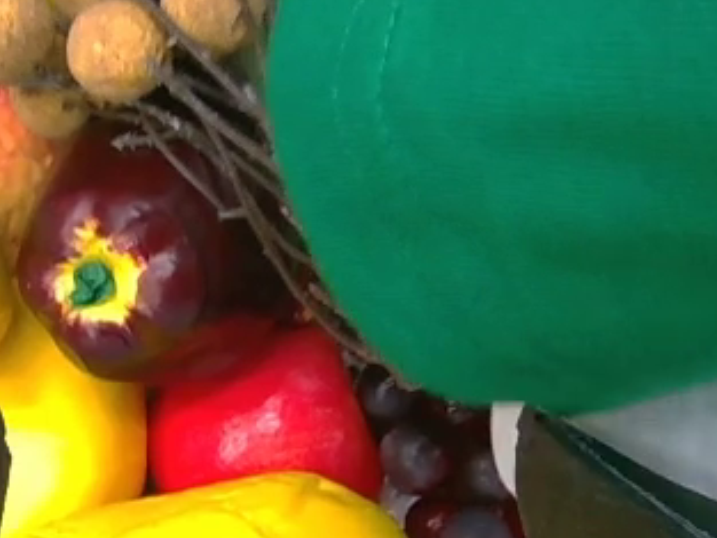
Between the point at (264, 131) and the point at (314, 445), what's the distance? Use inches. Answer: 3.7 inches.
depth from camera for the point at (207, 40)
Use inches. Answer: 7.7 inches.
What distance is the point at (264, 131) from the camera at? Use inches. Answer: 8.1 inches.
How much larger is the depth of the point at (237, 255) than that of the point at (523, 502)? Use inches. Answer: 2.8 inches.
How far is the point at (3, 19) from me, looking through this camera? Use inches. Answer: 7.4 inches.
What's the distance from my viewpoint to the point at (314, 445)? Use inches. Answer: 9.9 inches.
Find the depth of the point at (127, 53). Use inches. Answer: 7.6 inches.
